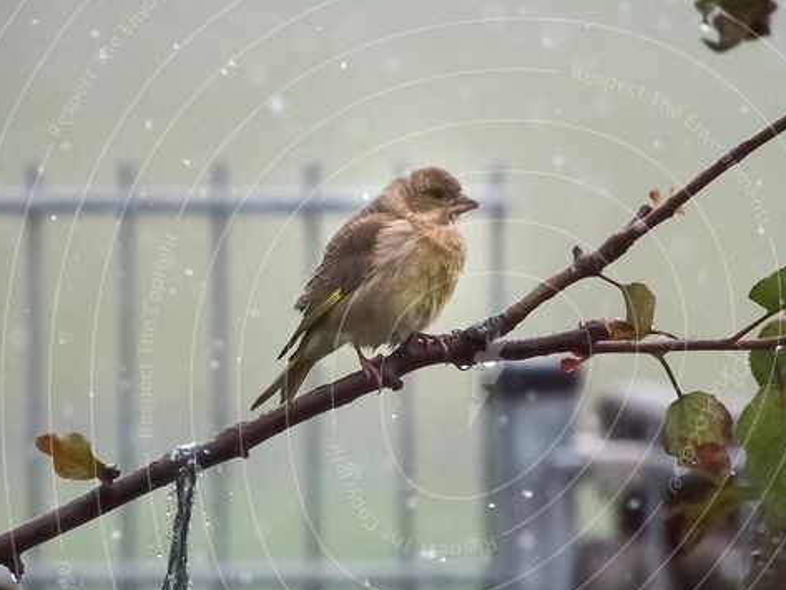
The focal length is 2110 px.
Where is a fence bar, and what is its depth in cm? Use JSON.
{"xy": [223, 519], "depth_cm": 112.7}
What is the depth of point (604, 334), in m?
0.91
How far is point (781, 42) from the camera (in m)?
1.00
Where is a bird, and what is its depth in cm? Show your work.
Location: (379, 276)
Endpoints: (256, 409), (459, 183)
Apparent size = √((459 − 256)² + (409 − 183)²) = 304 px
Real size ≈ 13.9 cm
Depth = focal length × real size / apparent size = 2110 × 13.9 / 304 = 96.5 cm
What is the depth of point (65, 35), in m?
1.02
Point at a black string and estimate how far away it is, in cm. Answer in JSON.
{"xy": [180, 569], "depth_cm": 95.6}
